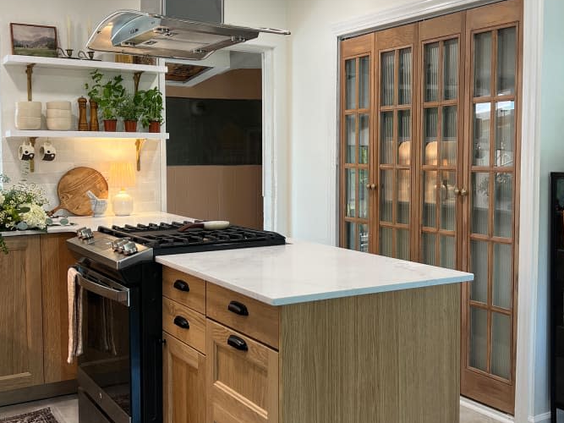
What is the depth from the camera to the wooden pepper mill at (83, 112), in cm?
419.9
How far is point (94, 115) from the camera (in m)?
4.242
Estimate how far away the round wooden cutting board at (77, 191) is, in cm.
428.5
